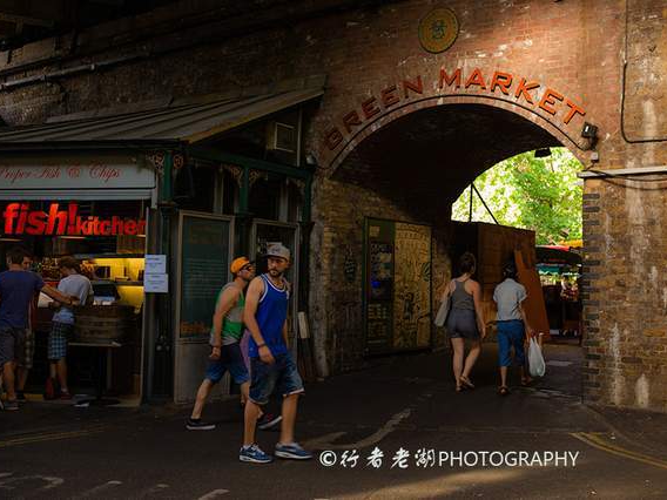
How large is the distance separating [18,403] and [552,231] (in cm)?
2114

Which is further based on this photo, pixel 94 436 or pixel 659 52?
pixel 659 52

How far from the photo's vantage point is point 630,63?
8.89 meters

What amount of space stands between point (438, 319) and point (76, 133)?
221 inches

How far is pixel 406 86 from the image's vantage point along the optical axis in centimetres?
1058

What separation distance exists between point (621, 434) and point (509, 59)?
5.02 metres

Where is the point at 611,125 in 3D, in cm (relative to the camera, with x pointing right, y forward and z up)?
(336, 904, 151)

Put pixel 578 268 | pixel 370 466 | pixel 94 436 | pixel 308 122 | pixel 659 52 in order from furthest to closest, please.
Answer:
pixel 578 268 → pixel 308 122 → pixel 659 52 → pixel 94 436 → pixel 370 466

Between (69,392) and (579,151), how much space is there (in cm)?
713

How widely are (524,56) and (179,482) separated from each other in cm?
701

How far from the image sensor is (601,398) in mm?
8890

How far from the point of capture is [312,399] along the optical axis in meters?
9.40

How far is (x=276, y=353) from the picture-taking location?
6.07 metres

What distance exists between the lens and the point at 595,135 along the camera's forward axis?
908cm

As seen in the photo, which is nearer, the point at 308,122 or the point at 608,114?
the point at 608,114

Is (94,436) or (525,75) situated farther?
(525,75)

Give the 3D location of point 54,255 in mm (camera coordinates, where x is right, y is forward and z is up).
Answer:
(-4791, 12944, -91)

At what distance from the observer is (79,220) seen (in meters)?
10.4

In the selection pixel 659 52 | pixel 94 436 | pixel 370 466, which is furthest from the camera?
pixel 659 52

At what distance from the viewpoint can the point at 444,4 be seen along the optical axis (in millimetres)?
10396

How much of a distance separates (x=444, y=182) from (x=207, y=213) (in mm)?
5477

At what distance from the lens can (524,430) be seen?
24.6 feet

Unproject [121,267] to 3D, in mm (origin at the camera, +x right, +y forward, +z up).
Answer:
(-3535, 12553, -284)
